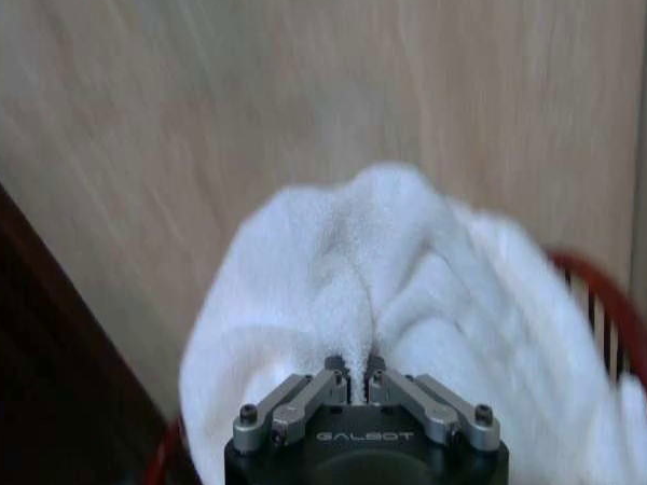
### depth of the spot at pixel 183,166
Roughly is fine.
40 cm.

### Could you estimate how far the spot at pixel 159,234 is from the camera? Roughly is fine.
43 cm.

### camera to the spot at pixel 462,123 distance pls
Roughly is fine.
40 cm.

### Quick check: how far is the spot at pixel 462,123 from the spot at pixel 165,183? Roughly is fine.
35 cm.

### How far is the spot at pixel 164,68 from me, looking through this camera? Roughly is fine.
37 cm.

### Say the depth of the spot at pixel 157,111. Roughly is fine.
38 cm.

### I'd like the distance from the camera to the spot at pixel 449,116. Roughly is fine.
40 cm.

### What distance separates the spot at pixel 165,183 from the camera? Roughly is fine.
41 cm.

